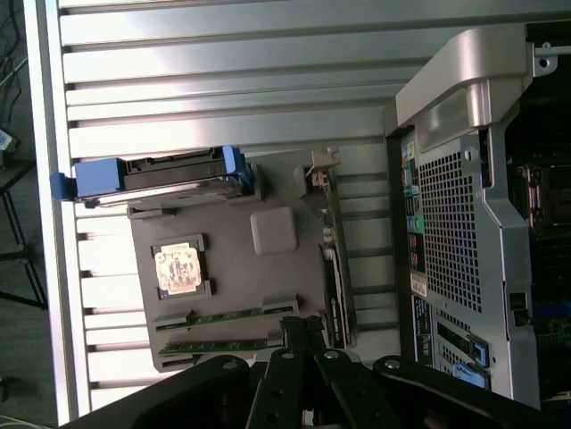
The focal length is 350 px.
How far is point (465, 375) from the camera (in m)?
0.244
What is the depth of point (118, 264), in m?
0.373
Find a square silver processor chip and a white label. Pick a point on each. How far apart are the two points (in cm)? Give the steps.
Square silver processor chip: at (177, 263), depth ≈ 35.0 cm
White label: at (417, 281), depth ≈ 34.0 cm
Difference in the image plane ≈ 23.6 cm
Depth difference = 35.0 − 34.0 = 1.0 cm
Distance = √(difference in the image plane² + depth difference²) = √(23.6² + 1.0²) = 23.6 cm
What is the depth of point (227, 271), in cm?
36.3
